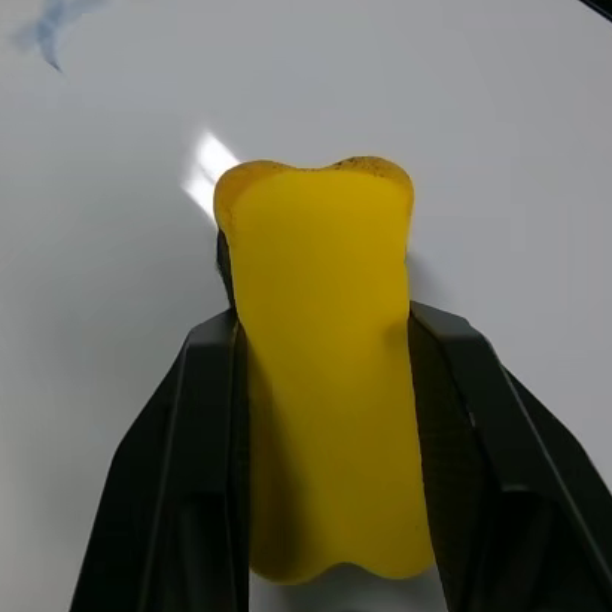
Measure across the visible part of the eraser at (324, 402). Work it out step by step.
Physical size ≈ 6.3 cm
Edge pixels: (311, 168), (334, 567)
Size in the image = √((334 - 311)² + (567 - 168)²) = 400 px
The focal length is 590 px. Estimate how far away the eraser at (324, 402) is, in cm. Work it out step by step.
Depth = focal length · physical size / size in the image = 590 · 6.3 / 400 = 9.3 cm
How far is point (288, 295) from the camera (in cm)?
9.5
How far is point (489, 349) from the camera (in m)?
0.081
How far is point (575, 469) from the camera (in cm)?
6.5
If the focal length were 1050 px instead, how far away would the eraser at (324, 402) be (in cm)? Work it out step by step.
Depth = focal length · physical size / size in the image = 1050 · 6.3 / 400 = 16.5 cm
